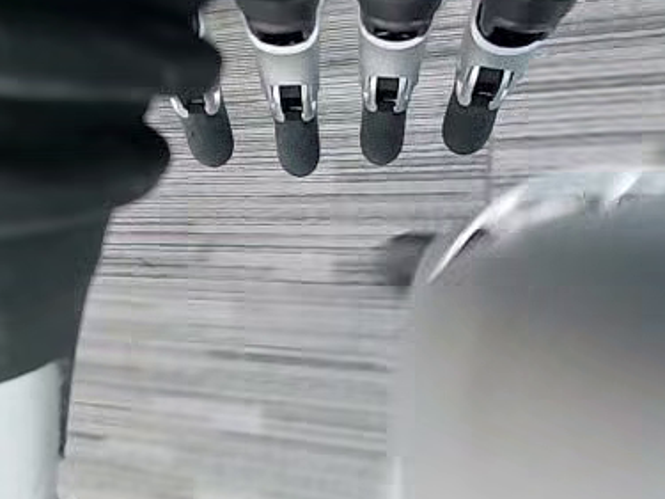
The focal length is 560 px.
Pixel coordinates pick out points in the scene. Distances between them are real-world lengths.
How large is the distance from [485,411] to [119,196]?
0.289ft

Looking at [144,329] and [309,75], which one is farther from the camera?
[144,329]

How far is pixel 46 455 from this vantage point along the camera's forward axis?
3.06 inches

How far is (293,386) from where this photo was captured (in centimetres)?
64.2

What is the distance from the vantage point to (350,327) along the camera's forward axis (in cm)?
62.3

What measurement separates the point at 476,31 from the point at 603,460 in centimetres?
9.1

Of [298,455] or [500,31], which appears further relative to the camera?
[298,455]

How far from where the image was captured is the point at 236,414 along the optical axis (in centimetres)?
66.0

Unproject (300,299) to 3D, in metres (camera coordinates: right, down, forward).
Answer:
(-0.038, 0.057, 0.638)

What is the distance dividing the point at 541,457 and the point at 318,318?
52.6cm

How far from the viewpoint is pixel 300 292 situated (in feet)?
2.092

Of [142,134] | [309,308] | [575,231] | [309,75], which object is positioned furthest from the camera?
[309,308]

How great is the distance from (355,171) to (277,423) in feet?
0.994

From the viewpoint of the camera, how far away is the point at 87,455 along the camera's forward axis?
2.340ft

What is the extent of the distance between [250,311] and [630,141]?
41.6 centimetres

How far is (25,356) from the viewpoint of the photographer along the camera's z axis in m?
0.066

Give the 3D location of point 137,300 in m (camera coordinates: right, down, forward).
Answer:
(-0.250, 0.065, 0.692)

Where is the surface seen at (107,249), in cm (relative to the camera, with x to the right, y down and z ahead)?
(-29.2, 0.0, 70.2)

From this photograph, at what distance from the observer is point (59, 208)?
0.058 metres

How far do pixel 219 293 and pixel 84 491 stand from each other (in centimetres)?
34.1

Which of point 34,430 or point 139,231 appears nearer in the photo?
point 34,430

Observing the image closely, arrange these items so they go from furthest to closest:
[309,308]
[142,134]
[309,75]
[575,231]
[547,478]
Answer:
1. [309,308]
2. [309,75]
3. [575,231]
4. [547,478]
5. [142,134]

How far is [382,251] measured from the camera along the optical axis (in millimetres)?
613
